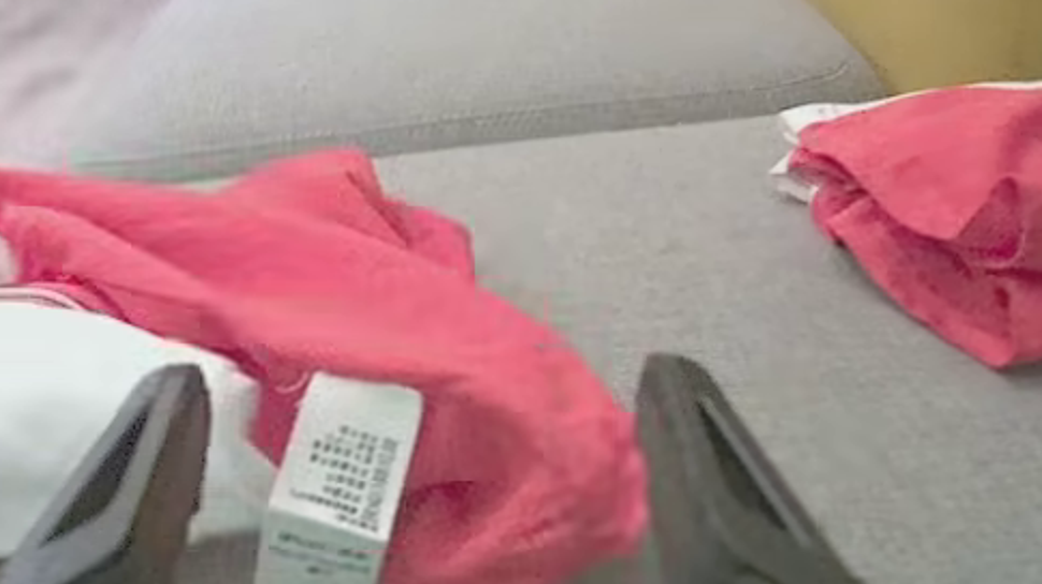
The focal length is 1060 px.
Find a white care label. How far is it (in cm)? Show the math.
Pixel: (353, 430)
Opposite edges: (276, 481), (394, 513)
Apparent size = √((394 − 276)² + (513 − 481)²) = 122 px
True size ≈ 2.5 cm
Depth = focal length × true size / apparent size = 1060 × 2.5 / 122 = 21.7 cm
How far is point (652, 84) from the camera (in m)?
0.63
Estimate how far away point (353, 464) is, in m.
0.22
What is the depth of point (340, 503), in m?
0.21
